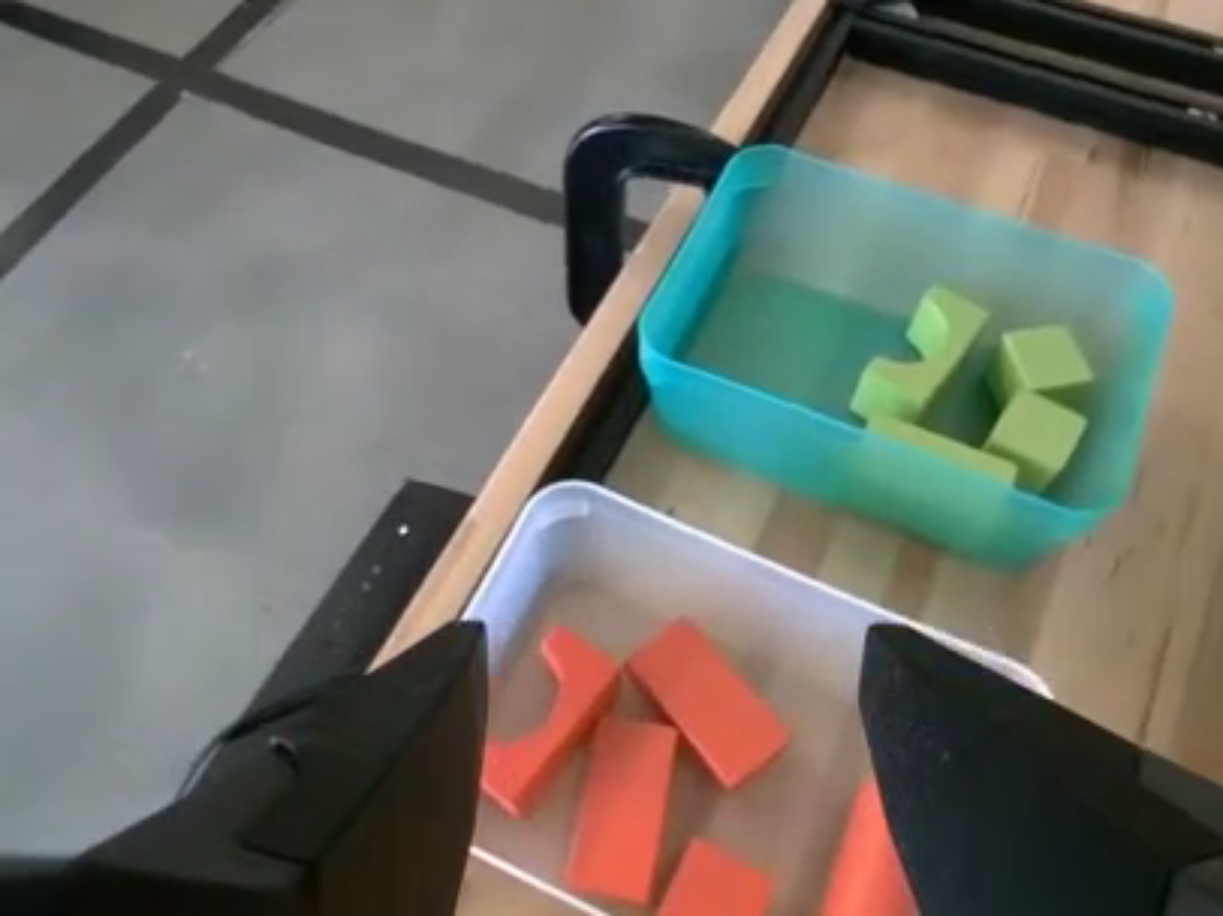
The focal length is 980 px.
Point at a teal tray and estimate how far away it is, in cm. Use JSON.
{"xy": [814, 251], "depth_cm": 44.8}
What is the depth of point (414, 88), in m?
1.823
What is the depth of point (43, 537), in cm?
137.7
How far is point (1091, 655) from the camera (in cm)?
37.5
